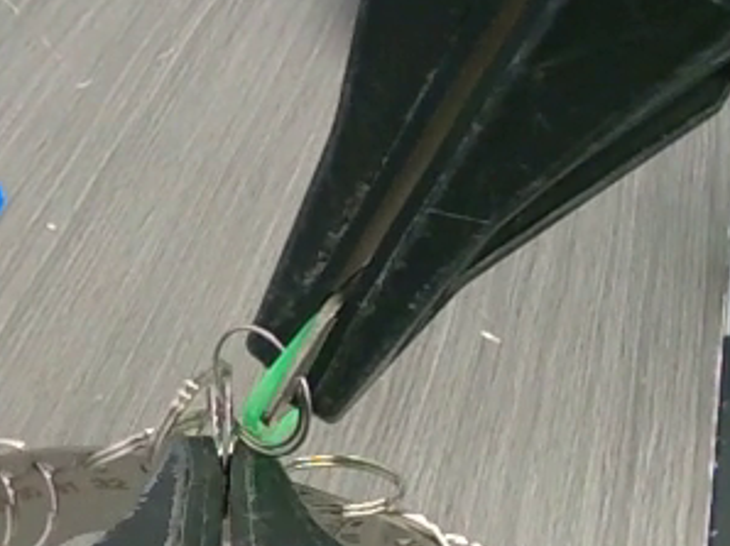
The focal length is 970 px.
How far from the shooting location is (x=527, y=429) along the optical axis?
1.262 ft

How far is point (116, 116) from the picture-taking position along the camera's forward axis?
458 mm

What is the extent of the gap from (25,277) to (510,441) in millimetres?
207

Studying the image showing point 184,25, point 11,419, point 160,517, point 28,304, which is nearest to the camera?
point 160,517

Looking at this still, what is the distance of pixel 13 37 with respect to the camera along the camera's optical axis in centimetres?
48.2

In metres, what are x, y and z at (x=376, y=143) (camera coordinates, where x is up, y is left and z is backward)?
(0.015, -0.001, -0.113)

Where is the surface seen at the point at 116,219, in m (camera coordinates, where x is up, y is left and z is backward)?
(0.024, 0.109, -0.416)

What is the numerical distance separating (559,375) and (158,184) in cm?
19.4

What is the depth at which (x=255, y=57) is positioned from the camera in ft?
1.655

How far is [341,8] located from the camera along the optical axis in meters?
0.546

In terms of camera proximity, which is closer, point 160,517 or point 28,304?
point 160,517

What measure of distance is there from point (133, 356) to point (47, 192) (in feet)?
0.321

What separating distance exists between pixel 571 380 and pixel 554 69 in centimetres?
31.7

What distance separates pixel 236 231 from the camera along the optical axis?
425 mm

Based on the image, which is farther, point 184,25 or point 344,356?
point 184,25

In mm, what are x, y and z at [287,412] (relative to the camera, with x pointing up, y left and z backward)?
(-20, 11, -134)

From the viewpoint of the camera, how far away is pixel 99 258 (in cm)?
40.0

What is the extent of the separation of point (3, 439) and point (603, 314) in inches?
10.09

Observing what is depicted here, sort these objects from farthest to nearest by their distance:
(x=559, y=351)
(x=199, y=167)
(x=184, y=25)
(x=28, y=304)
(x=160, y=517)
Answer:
(x=184, y=25) → (x=199, y=167) → (x=559, y=351) → (x=28, y=304) → (x=160, y=517)

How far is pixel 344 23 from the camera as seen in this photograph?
536mm

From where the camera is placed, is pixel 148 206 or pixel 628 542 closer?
pixel 628 542

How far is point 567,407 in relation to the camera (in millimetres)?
395

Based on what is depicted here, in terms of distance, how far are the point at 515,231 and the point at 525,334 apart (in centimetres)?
28.4
